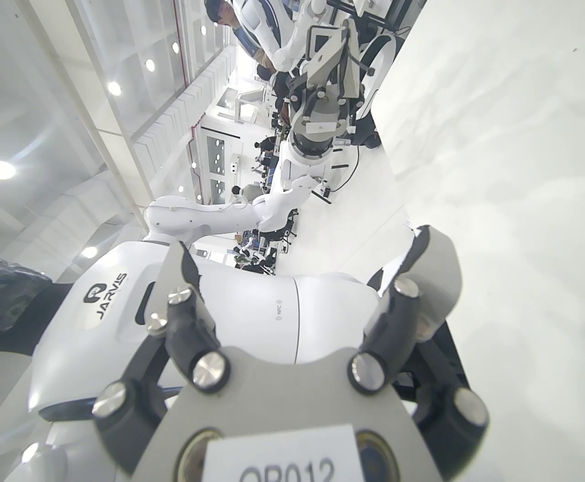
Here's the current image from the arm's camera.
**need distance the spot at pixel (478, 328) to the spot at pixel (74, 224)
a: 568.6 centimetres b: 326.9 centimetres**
a

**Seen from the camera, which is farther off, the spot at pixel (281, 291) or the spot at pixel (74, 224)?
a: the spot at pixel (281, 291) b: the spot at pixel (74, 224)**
b

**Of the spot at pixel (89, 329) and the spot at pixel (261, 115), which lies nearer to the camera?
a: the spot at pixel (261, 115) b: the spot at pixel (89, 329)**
b

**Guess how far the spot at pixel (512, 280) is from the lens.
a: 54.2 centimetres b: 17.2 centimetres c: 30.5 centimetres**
b

